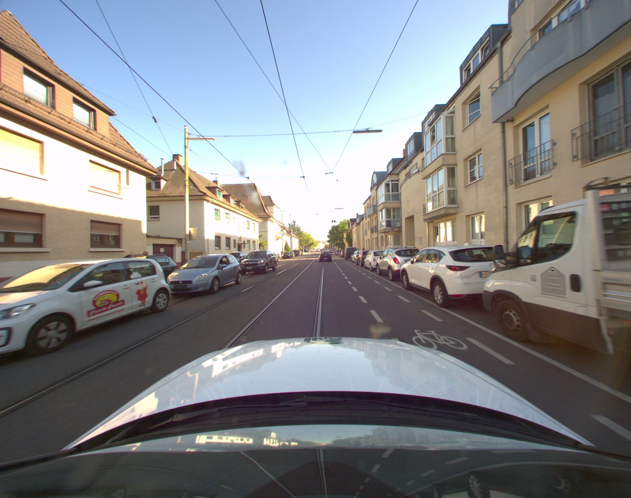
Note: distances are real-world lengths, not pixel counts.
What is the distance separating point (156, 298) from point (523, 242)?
7926 mm

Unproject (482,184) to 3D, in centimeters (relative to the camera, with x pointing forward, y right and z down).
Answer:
(1018, 701, -270)

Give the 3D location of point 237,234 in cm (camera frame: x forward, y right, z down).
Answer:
(3096, -1084, -173)

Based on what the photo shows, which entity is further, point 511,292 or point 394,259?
point 394,259

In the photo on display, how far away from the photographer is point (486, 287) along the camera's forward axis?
4.65 metres

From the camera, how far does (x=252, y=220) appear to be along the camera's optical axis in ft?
124

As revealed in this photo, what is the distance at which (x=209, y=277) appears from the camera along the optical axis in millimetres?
8475

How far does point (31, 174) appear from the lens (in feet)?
30.2

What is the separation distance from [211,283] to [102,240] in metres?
11.7

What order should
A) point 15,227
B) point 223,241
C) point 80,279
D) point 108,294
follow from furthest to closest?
point 223,241
point 15,227
point 108,294
point 80,279

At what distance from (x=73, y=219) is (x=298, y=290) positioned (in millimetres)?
11011

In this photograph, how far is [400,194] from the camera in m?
22.3

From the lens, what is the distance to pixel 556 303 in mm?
3234

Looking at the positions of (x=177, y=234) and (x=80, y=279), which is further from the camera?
(x=177, y=234)

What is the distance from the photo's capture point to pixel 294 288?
9473 mm

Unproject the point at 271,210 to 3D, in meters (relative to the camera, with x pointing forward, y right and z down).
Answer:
(52.82, -10.90, -8.27)

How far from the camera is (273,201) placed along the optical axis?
55672 mm

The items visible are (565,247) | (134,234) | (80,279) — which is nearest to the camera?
(565,247)

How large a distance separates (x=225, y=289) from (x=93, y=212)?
27.6 ft

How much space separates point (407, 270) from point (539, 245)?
185 inches

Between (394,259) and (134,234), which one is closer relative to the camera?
(394,259)

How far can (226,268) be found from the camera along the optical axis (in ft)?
32.5

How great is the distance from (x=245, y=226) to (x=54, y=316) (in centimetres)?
3145
